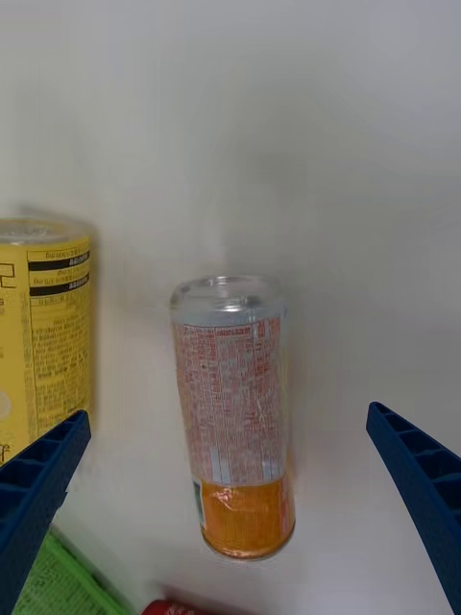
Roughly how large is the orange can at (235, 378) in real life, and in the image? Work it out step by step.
Physical size ≈ 13.8 cm
Endpoints: (225, 277), (253, 558)
Size in pixels = sqrt((253 - 225)^2 + (558 - 277)^2) = 282 px
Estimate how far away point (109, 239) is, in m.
0.223
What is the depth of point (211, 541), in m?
0.187
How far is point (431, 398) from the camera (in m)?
0.174
